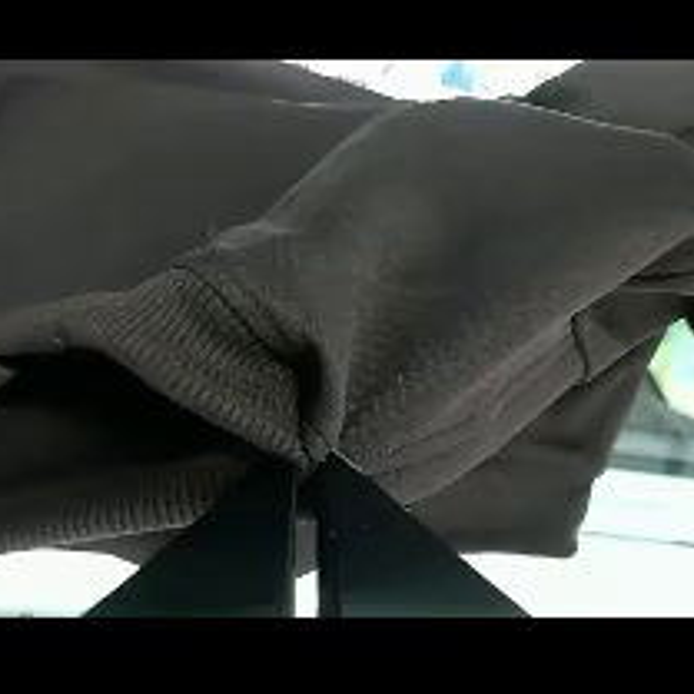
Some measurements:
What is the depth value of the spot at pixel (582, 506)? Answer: 42.6 centimeters, roughly.
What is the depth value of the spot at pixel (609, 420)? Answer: 42.2 centimeters, roughly.
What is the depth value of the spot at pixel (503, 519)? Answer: 42.2 centimeters, roughly.
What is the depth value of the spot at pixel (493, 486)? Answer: 41.8 centimeters, roughly.
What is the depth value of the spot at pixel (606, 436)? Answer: 42.1 centimeters, roughly.
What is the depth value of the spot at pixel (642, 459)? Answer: 44.0 centimeters, roughly.
